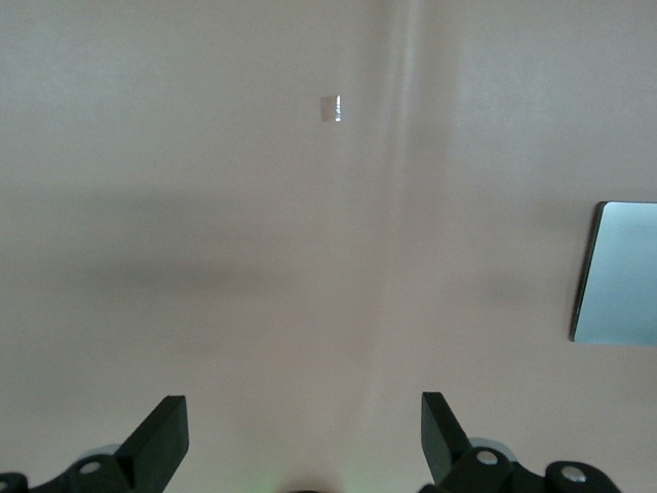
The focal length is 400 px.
The 3D distance between pixel (478, 441) and the grey lid located at (622, 272) comes to 323 millimetres.
The picture puts the grey lid located at (622, 272) at a depth of 555 millimetres.
Along the optical axis, pixel (195, 430) is offset behind pixel (554, 135) by 107 millimetres.
The estimated depth of pixel (616, 248) from the camera is 546 millimetres.
From where the picture was taken, pixel (32, 274) is about 538 millimetres away.
The estimated distance from pixel (32, 274) to pixel (616, 248) is 804 millimetres.
